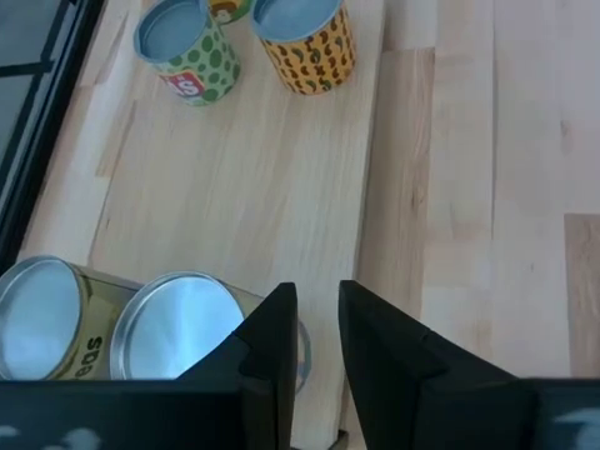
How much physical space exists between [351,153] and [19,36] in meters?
2.572

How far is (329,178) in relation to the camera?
285 millimetres

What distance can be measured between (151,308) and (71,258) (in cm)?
25.7

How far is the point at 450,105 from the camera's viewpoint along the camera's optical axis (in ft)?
1.070

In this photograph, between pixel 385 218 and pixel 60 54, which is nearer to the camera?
pixel 385 218

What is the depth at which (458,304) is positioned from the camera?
27.8 cm

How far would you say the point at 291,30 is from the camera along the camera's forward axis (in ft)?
0.881

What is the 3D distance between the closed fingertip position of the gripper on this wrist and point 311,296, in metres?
0.153

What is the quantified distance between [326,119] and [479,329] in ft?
0.586

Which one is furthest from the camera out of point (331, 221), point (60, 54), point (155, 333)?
point (60, 54)

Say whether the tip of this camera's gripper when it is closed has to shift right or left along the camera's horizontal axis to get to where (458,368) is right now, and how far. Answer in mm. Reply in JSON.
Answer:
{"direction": "right", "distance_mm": 19}

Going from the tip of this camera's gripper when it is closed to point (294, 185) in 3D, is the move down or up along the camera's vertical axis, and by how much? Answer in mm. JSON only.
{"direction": "up", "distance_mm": 48}

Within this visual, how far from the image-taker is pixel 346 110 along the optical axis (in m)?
0.298

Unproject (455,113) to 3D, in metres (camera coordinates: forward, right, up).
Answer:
(0.323, 0.121, 0.087)

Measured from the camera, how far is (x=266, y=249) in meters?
0.281

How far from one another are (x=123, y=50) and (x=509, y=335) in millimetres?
482

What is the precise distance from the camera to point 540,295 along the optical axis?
0.874ft

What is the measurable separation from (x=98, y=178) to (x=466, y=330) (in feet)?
1.209

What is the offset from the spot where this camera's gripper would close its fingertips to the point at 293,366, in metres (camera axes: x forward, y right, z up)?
(-0.030, -0.006, -0.008)

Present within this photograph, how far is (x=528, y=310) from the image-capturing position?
0.265 metres

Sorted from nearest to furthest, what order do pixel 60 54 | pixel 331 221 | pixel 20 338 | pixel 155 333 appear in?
1. pixel 155 333
2. pixel 20 338
3. pixel 331 221
4. pixel 60 54

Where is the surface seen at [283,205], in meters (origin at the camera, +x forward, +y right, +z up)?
(0.288, -0.012, 0.014)

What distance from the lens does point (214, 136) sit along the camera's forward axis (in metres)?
0.327

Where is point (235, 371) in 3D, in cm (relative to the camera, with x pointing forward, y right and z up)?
(6.0, -1.0, -2.2)

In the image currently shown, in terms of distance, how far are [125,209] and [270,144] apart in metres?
0.172

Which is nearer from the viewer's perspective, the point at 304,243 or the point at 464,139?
the point at 304,243

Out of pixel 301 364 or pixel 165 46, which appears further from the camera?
pixel 165 46
